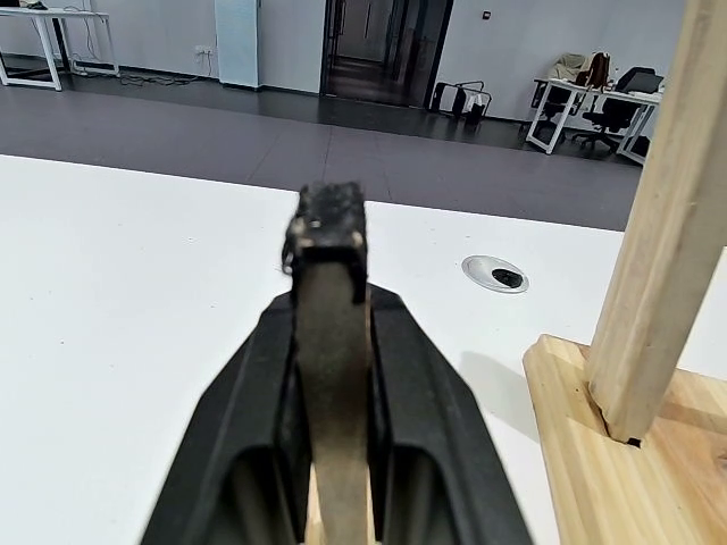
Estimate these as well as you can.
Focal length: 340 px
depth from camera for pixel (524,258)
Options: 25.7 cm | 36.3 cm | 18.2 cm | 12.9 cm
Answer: 36.3 cm
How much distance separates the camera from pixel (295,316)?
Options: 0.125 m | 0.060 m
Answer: 0.060 m
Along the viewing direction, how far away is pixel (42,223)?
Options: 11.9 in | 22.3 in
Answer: 11.9 in
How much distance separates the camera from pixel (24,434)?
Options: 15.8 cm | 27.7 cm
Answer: 15.8 cm
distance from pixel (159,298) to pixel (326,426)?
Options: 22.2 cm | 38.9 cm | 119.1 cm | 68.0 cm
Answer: 22.2 cm
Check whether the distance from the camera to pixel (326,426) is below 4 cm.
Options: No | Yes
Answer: No
